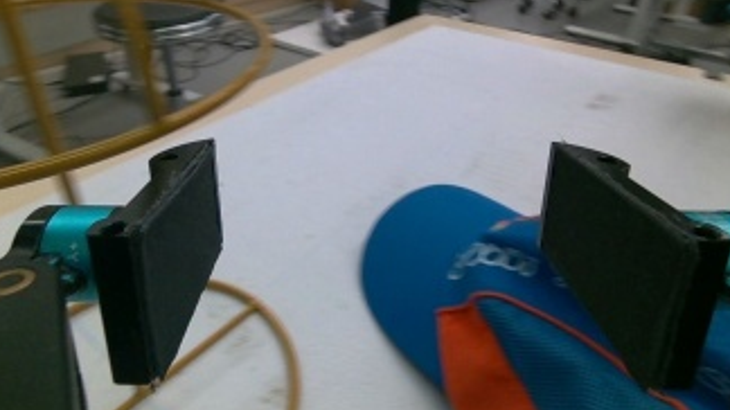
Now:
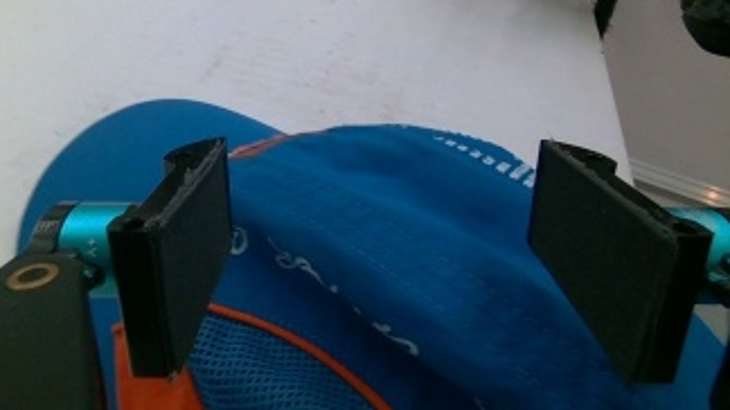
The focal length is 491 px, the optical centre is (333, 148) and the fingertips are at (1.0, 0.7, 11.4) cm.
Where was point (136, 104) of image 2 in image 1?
[424, 187]
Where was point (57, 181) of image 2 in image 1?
[385, 230]
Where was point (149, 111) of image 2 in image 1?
[433, 192]
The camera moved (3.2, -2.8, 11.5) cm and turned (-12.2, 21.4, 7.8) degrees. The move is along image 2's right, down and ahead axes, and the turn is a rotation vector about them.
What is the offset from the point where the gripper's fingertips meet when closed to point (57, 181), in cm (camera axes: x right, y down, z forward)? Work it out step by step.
Match in image 1: (385, 230)
Lens distortion: small
Corrected for the turn = (385, 230) rotated by (12.2, -21.4, -7.8) degrees = (202, 129)
Parallax in x = 202 - 57 = 145 px
Pixels from centre = 202 - 333 = -131 px
Depth = (focal length * move right - pixels from centre * move ahead) / parallax = (491 * 3.2 - (-131) * 11.5) / 145 = (1571.2 - (-1506.5)) / 145 = 3077.7 / 145 = 21.2 cm
Right of the camera = (x - centre x) * depth / focal length = (57 - 333) * 21.2 / 491 = -11.9 cm
Down from the camera = (y - centre y) * depth / focal length = (181 - 148) * 21.2 / 491 = 1.4 cm
Offset = (right, down, depth) - fingertips = (-11.9, 1.4, 21.2) - (1.0, 0.7, 11.4) = (-12.9, 0.7, 9.8) cm
If I closed now, would that point be between the fingertips? no
